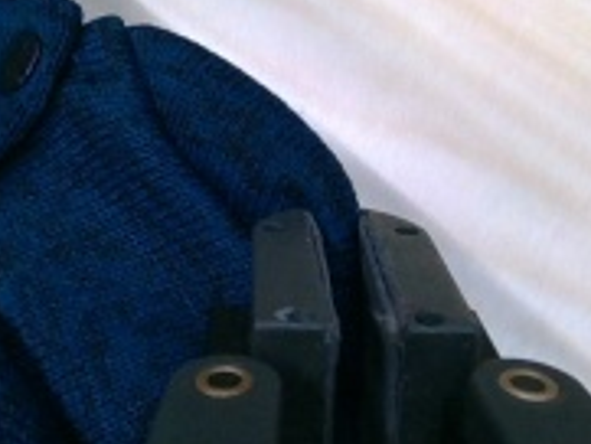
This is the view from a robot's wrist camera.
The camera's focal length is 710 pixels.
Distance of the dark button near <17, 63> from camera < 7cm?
no
